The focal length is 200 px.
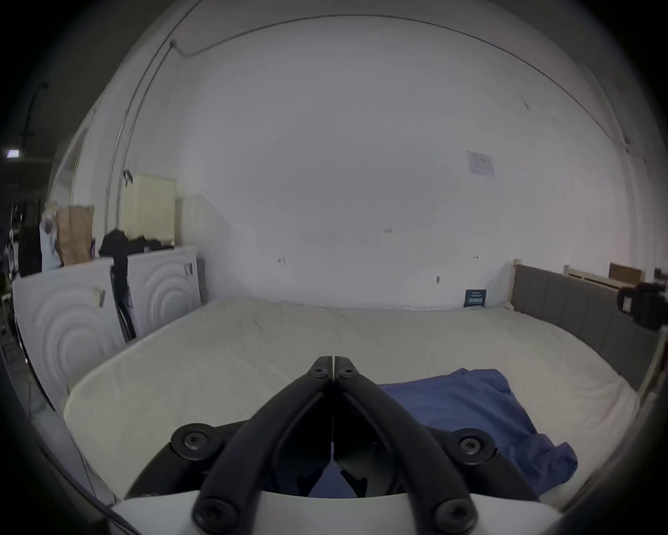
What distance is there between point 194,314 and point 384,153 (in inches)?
55.17

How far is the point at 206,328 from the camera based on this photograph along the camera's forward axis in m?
0.742

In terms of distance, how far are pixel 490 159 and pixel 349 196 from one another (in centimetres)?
106.1

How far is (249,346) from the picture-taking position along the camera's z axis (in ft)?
2.166

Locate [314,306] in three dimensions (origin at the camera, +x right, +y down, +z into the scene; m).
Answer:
(-0.111, 0.221, 1.138)

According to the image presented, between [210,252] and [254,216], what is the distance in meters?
0.447

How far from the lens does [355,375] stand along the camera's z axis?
3.37 inches

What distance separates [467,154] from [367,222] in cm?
86.7

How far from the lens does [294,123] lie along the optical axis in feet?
3.611

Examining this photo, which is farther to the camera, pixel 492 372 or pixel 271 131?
pixel 271 131

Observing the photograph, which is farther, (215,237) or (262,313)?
(215,237)

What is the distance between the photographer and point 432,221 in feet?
3.648

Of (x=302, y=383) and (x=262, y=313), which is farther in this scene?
(x=262, y=313)

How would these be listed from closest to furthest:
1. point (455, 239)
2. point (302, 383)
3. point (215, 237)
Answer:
point (302, 383) → point (455, 239) → point (215, 237)

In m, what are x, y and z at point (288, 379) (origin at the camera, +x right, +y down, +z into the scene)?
(-0.128, 0.316, 0.505)

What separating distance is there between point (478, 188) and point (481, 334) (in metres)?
0.927

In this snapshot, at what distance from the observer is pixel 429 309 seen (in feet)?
3.889

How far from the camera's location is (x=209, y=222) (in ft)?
4.121

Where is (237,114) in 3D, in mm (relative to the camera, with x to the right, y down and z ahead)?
(-723, -1149, 1117)

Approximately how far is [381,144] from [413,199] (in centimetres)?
39.3

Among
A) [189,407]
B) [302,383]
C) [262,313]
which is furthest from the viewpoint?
[262,313]

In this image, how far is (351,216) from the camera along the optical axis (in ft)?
3.796

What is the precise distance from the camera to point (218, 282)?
1309mm
